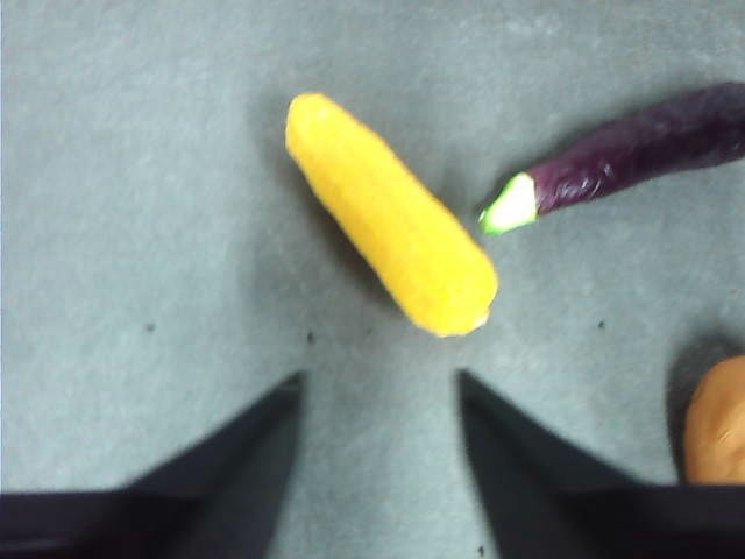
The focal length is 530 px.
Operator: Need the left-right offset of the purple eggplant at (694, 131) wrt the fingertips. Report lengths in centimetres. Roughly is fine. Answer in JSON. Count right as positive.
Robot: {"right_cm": 15}
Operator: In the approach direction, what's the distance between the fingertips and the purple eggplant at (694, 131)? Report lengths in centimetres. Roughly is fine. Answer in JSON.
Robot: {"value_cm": 16}
